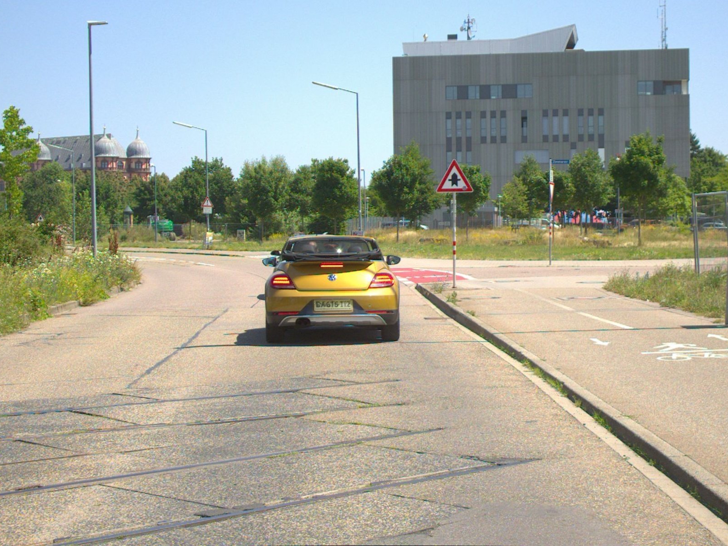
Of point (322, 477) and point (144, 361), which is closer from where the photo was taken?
point (322, 477)

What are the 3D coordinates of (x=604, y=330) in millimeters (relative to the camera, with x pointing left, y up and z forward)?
(-3189, -758, 20645)

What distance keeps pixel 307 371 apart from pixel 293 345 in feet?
11.4

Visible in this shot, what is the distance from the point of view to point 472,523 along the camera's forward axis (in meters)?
8.14

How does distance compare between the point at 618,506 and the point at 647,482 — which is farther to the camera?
the point at 647,482

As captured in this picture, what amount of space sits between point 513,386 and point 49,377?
5.00m

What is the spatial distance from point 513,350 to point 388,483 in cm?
978

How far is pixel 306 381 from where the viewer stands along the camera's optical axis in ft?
52.5

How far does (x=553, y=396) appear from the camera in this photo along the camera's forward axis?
1387 centimetres

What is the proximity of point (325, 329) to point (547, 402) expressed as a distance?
692cm

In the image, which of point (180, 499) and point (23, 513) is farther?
point (180, 499)

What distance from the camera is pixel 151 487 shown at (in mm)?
9431

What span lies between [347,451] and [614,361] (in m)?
6.29

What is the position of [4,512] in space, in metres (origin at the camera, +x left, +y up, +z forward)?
(1.98, -1.31, 8.59)

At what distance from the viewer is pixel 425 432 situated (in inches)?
465

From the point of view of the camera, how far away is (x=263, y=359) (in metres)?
18.2

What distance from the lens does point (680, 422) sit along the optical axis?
11.5m

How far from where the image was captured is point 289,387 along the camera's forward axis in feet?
49.9

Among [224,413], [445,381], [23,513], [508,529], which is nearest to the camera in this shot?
[508,529]

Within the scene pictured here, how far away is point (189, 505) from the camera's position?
29.0 feet

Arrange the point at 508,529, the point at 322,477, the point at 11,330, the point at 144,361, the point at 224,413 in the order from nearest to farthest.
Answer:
the point at 508,529, the point at 322,477, the point at 224,413, the point at 144,361, the point at 11,330

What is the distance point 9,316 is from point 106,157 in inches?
1001

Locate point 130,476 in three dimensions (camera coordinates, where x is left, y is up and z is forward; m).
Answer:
(1.45, -1.25, 9.70)
